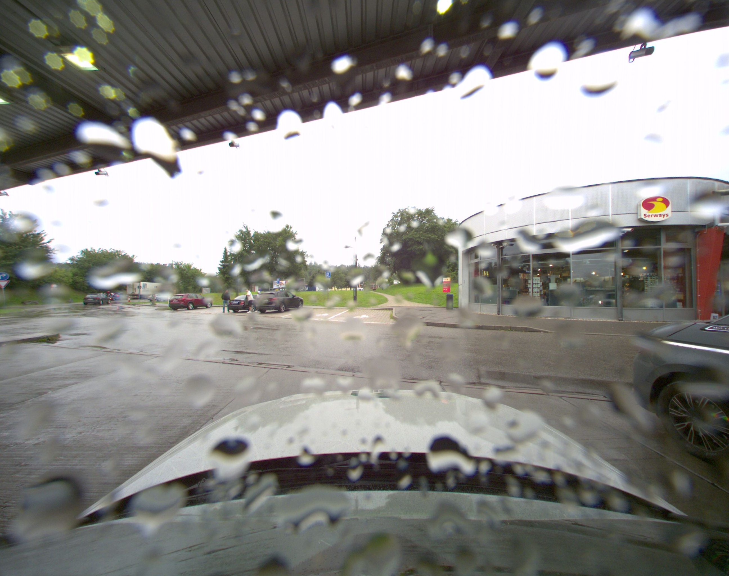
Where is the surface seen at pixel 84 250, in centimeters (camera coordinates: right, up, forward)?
(-6497, 811, 6216)

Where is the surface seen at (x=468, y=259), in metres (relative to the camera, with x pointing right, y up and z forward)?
(6.10, 1.64, 16.83)

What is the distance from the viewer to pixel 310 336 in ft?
30.0

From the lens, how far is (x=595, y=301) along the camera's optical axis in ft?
38.0

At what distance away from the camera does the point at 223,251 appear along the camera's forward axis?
156ft

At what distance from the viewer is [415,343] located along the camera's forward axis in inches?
298

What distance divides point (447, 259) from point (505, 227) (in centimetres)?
2748

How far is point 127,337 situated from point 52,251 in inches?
2150

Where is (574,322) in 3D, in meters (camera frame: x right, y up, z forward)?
(7.87, -1.38, 10.49)

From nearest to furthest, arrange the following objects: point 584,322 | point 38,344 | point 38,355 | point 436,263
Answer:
point 38,355
point 38,344
point 584,322
point 436,263

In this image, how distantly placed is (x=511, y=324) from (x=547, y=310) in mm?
3489

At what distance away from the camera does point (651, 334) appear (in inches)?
111

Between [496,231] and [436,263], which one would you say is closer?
[496,231]

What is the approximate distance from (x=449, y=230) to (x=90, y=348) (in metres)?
42.7

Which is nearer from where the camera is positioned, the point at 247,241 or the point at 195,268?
the point at 247,241

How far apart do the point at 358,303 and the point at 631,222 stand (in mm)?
18281

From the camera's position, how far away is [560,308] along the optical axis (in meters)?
11.8

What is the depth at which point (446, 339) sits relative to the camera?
8.05m

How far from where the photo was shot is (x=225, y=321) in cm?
2188

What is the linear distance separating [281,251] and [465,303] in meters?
42.5

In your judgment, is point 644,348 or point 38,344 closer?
point 644,348

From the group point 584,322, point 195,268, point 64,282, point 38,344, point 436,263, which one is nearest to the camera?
point 38,344

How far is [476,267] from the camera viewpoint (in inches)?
660
